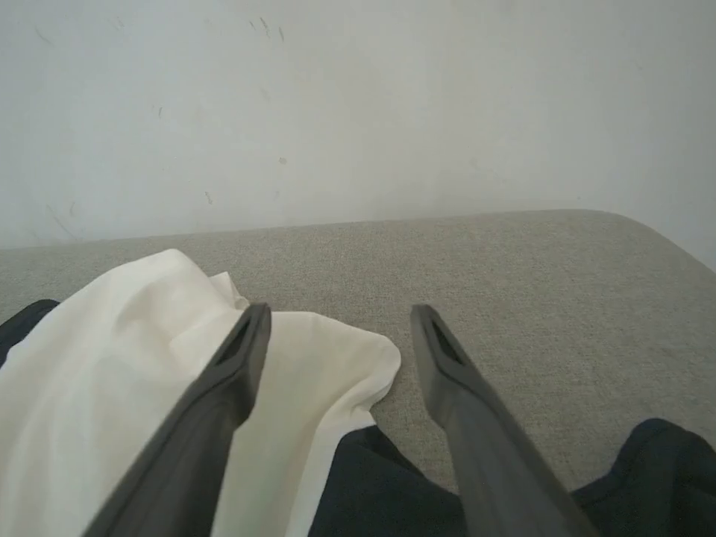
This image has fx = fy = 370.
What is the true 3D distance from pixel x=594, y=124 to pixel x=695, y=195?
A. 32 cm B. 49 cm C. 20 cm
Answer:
C. 20 cm
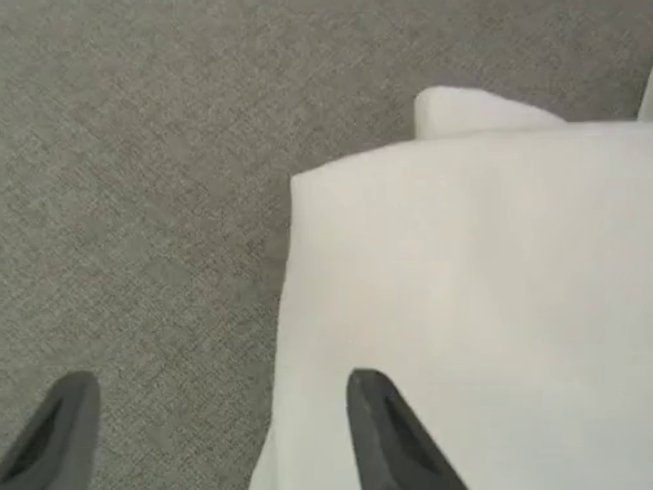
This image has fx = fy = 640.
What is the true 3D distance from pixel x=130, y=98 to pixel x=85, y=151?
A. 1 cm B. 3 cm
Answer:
B. 3 cm
